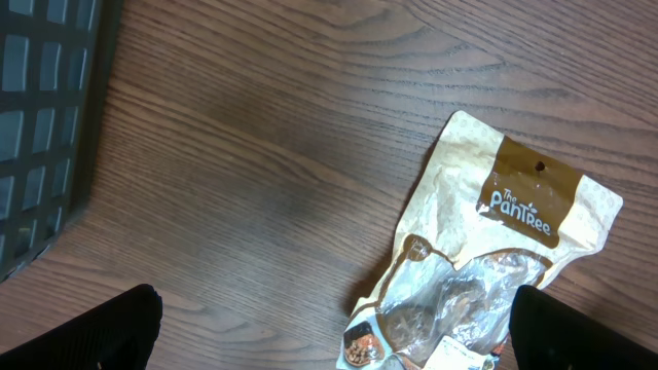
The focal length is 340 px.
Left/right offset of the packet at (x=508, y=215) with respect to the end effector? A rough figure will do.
Looks like 13 cm to the right.
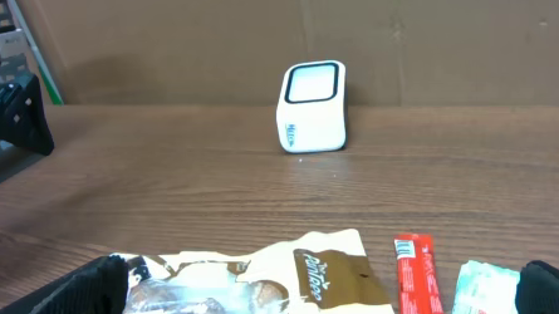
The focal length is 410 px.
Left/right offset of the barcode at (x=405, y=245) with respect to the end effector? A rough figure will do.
Looks like 7 cm to the right.
